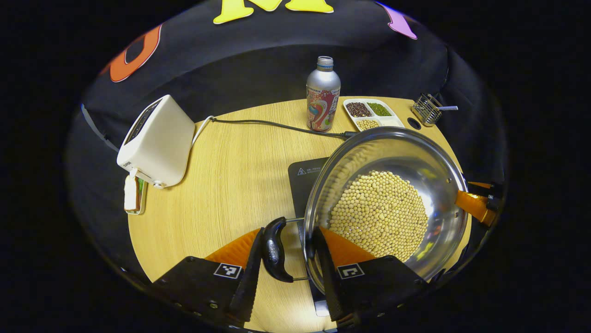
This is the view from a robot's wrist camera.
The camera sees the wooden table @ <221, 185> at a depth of 9 cm.
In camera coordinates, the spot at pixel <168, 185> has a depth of 8 cm.
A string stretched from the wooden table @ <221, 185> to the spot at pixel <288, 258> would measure 6 cm.
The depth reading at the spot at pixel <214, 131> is 11 cm.
